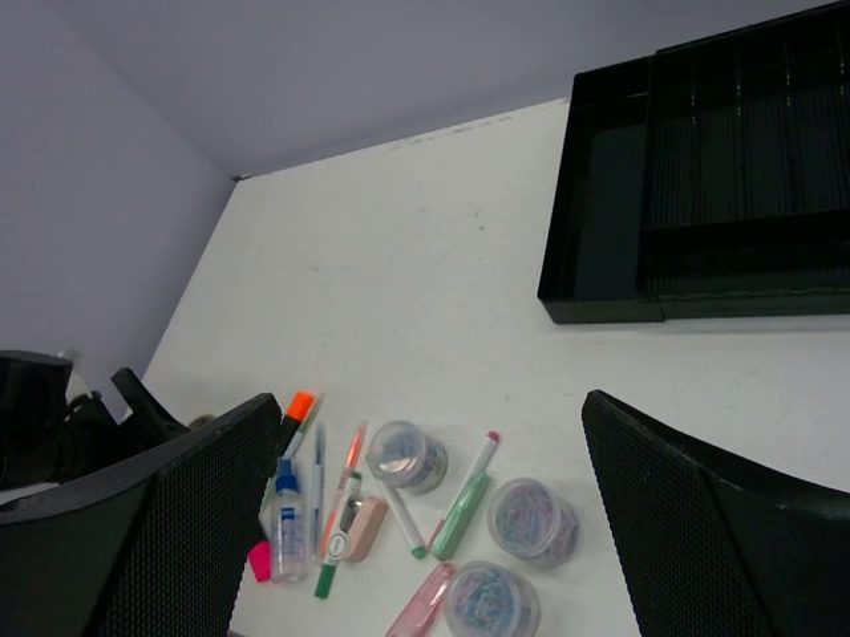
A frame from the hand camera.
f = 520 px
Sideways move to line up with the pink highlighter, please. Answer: left by 1.2 centimetres
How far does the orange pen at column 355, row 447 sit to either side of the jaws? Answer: left by 8.6 centimetres
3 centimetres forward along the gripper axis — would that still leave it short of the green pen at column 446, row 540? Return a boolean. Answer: true
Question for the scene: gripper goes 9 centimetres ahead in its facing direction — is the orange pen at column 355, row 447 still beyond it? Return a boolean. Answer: true
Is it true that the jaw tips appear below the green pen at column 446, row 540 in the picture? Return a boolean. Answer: false
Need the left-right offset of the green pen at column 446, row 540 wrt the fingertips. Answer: right by 1.1 centimetres
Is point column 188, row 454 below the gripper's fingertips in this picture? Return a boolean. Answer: true
